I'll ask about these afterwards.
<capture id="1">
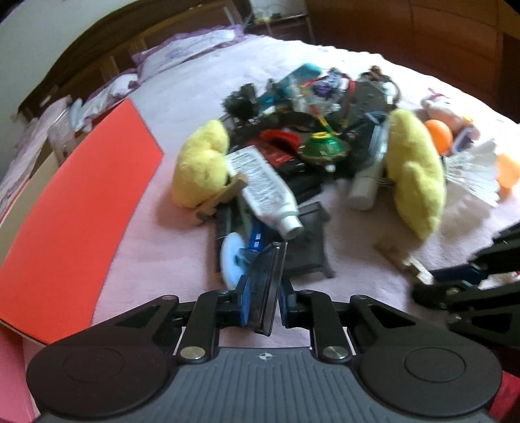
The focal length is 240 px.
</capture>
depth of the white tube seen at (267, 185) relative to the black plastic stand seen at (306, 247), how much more The additional distance from the camera to the white tube seen at (267, 185), beyond the black plastic stand seen at (306, 247), is 34 mm.
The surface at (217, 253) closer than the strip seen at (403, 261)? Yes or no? no
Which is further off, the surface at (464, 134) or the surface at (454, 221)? Looking at the surface at (464, 134) and the surface at (454, 221), the one further back is the surface at (464, 134).
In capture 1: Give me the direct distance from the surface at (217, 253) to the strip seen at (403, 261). Between the surface at (217, 253) and the strip seen at (403, 261), the distance is 152 mm.
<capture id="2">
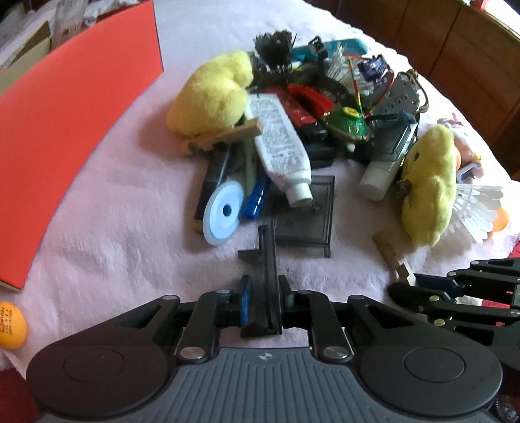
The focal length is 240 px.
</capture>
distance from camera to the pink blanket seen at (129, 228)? From where the picture was taken, the pink blanket seen at (129, 228) is about 167 mm away.
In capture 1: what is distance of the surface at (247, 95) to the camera The estimated depth of the surface at (247, 95) from the camera is 267 mm.
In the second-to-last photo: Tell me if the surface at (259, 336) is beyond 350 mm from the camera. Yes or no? no
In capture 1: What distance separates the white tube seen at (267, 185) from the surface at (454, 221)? A string stretched from the white tube seen at (267, 185) to the surface at (454, 221) would measure 179 mm.
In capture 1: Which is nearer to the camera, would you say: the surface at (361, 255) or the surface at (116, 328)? For the surface at (361, 255) versus the surface at (116, 328), closer to the camera is the surface at (116, 328).
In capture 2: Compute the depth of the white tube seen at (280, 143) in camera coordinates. The white tube seen at (280, 143) lies at roughly 189 mm from the camera.
